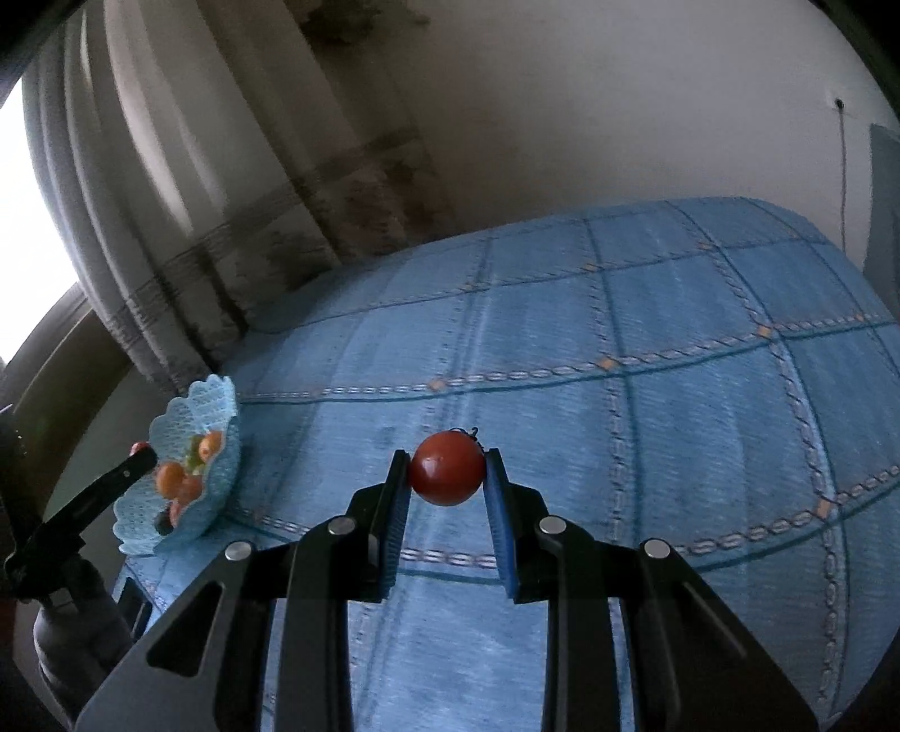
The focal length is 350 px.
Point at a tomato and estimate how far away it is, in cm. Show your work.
Pixel: (448, 463)
Edges: (430, 503), (465, 433)
Size in the image = sqrt((465 - 430)^2 + (503 - 433)^2) = 78 px
Physical size: about 2.7 cm
Depth = focal length * physical size / size in the image = 350 * 2.7 / 78 = 12.1 cm
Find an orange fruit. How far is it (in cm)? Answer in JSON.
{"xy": [170, 473], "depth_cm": 27.1}
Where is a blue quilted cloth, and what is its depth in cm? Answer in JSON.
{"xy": [689, 372], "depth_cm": 18.5}
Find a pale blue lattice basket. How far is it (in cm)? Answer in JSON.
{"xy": [207, 407], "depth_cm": 32.8}
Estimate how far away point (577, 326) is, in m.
0.253
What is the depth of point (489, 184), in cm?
98.9
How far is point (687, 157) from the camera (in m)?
0.695
